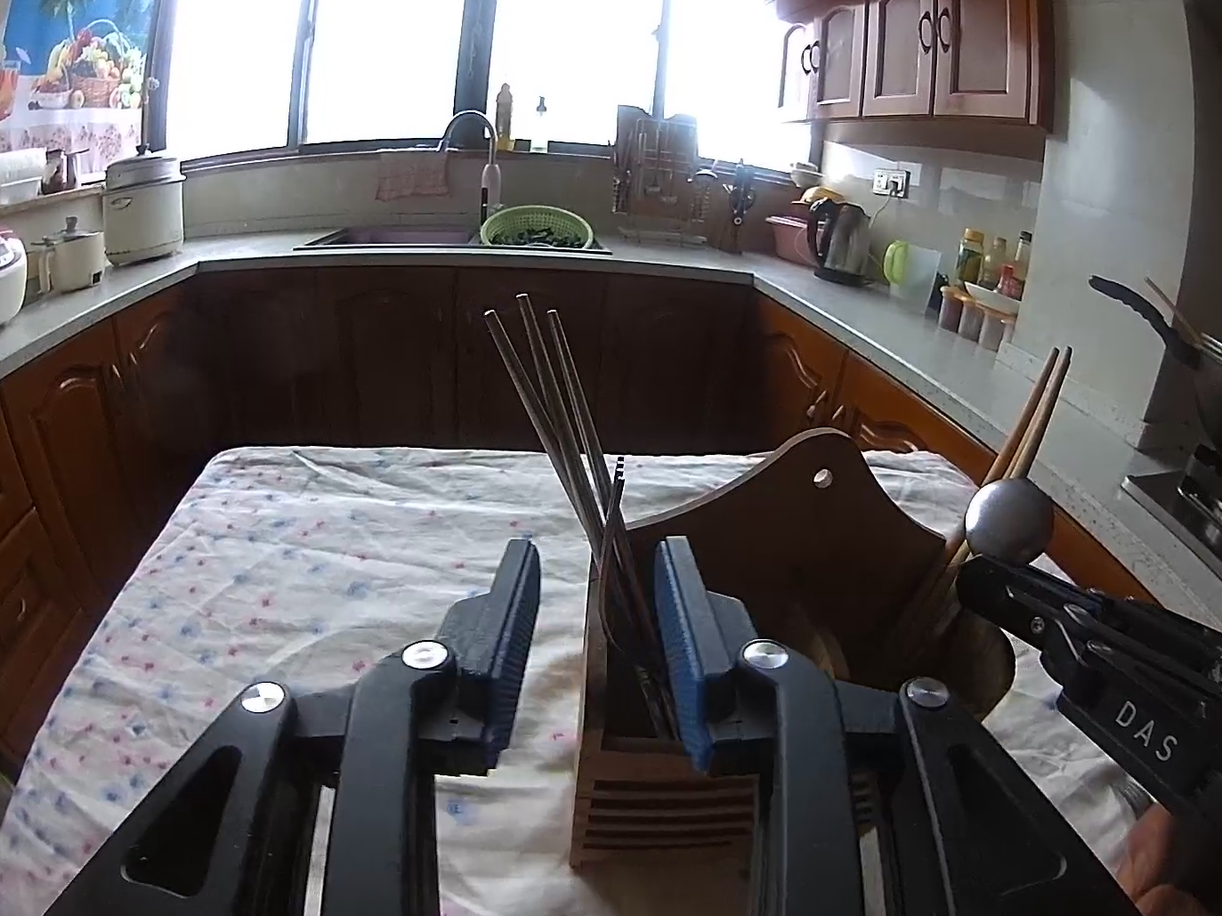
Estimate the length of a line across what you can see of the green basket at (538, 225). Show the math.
Real span: about 30.5 cm
Edges: (482, 225), (591, 228)
Span in the image = sqrt((591 - 482)^2 + (228 - 225)^2) = 109 px
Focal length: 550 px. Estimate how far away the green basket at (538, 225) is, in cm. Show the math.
Distance from the camera = focal length * real span / span in the image = 550 * 30.5 / 109 = 153.9 cm
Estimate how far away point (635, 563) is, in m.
0.17
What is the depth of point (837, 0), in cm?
113.9
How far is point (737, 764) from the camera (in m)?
0.07
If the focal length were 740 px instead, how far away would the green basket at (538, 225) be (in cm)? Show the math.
Distance from the camera = focal length * real span / span in the image = 740 * 30.5 / 109 = 207.1 cm
